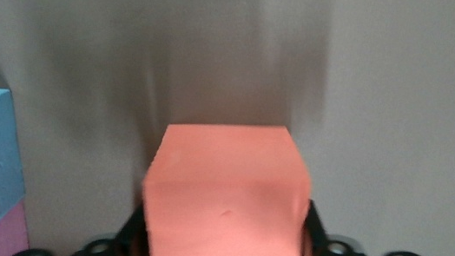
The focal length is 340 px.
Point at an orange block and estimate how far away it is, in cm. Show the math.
Location: (227, 187)
Edge pixels: (145, 214), (306, 214)
Apparent size = 306 − 145 = 161 px
Actual size ≈ 6.1 cm
Distance from the camera = focal length × actual size ÷ apparent size = 340 × 6.1 ÷ 161 = 12.9 cm
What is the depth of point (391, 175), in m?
0.193
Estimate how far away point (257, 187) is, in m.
0.125
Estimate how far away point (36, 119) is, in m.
0.167
